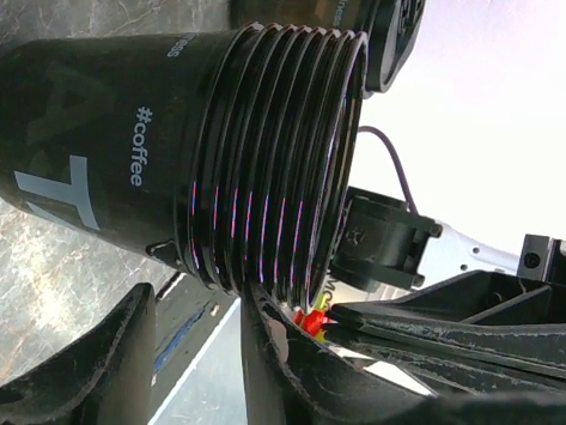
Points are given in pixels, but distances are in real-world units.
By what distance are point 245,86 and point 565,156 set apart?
0.69 meters

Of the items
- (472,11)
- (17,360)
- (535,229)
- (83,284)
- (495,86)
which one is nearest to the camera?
(17,360)

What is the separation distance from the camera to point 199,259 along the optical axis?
147 mm

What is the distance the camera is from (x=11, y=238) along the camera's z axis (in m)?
0.21

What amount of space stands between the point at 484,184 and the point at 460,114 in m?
0.11

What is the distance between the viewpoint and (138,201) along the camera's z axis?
0.482ft

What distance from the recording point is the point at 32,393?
0.220 ft

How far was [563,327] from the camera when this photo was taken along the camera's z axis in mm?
153

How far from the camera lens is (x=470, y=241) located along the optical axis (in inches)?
18.69

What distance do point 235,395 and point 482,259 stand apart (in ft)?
1.14

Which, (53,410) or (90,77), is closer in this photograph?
(53,410)

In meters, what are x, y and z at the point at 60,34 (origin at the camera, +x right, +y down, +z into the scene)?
(-0.092, -0.074, 0.204)

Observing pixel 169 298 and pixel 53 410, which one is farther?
pixel 169 298

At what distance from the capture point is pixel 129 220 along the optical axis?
0.500 feet

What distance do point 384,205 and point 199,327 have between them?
7.71 inches

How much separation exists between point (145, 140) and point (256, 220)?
3.9 centimetres

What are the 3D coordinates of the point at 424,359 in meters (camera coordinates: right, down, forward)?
(0.038, 0.041, 0.150)

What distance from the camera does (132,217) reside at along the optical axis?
151 millimetres

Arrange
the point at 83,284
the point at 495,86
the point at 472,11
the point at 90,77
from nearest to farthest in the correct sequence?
the point at 90,77, the point at 83,284, the point at 472,11, the point at 495,86

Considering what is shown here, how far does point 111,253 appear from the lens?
291 millimetres

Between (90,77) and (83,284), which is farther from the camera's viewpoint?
(83,284)

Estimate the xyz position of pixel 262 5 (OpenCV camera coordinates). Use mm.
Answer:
(-14, -127, 321)

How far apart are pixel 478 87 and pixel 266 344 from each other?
685mm
